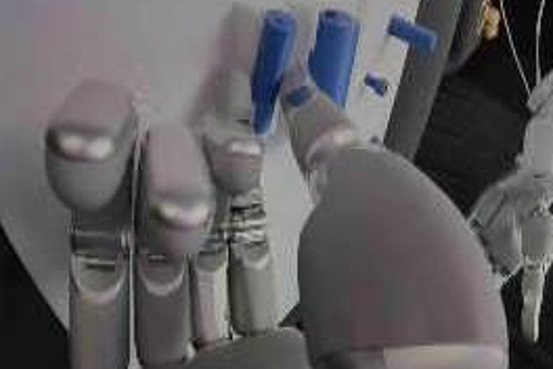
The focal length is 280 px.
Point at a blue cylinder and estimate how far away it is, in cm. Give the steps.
Position in the image: (334, 55)
Edge pixels: (312, 52), (353, 61)
Apparent size = √((353 - 312)² + (61 - 52)²) = 42 px
Real size ≈ 2.1 cm
Depth = focal length × real size / apparent size = 280 × 2.1 / 42 = 14.0 cm
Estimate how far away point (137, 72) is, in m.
0.094
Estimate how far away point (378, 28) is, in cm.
21.9
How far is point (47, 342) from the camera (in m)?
0.102
